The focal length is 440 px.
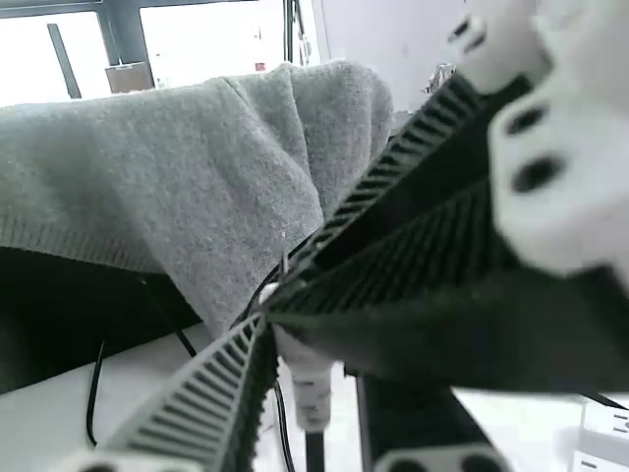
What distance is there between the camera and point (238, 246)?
37.1cm

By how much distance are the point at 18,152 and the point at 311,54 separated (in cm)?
181.3

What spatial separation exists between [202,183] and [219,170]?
18mm

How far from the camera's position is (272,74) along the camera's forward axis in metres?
0.392

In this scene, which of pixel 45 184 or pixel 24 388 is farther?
pixel 24 388

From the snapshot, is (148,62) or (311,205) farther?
(148,62)

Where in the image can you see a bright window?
[198, 40]

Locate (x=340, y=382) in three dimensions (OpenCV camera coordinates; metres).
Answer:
(0.022, 0.119, 0.366)

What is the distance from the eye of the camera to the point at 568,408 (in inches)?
11.88

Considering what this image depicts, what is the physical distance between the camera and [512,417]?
0.994ft

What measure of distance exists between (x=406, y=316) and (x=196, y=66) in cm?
187.1

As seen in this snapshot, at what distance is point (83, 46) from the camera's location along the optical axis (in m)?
1.486

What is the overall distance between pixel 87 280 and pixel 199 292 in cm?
14.3

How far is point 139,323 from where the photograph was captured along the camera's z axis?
18.45 inches

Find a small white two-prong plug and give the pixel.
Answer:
[303, 378]

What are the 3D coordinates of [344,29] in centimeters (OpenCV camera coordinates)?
(13.2, -91.8, 196.1)

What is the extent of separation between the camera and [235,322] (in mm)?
380

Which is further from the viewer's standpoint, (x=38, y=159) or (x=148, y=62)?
(x=148, y=62)

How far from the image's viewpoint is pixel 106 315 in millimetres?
454
